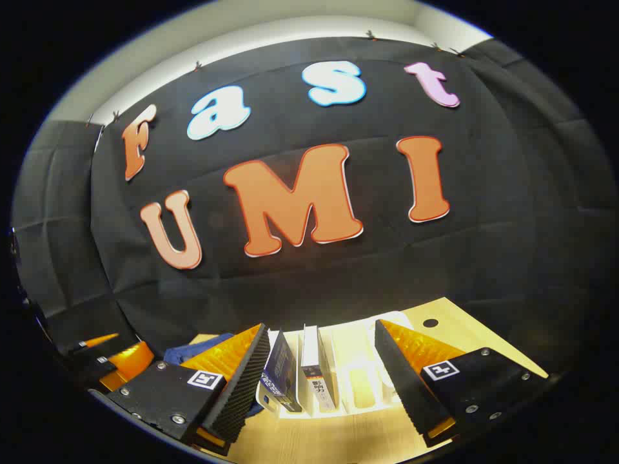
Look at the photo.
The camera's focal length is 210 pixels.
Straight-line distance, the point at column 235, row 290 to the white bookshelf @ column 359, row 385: 521 millimeters.
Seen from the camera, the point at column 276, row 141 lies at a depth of 530 millimeters.
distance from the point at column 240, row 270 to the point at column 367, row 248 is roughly 409 millimeters
